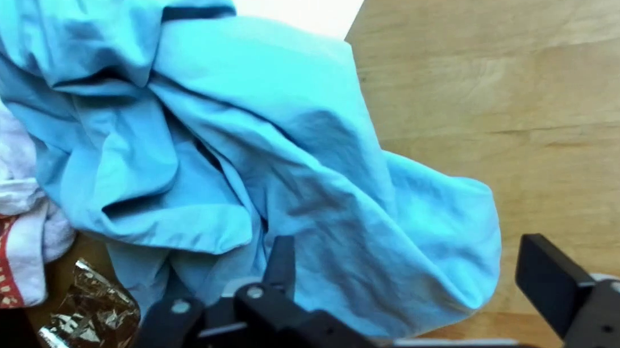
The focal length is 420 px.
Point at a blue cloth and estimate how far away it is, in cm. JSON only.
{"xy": [317, 197], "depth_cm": 26.1}
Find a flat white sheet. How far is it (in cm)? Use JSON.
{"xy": [311, 9], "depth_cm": 27.0}
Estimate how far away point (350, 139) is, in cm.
25.0
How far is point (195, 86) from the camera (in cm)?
23.4
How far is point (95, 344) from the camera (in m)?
0.46
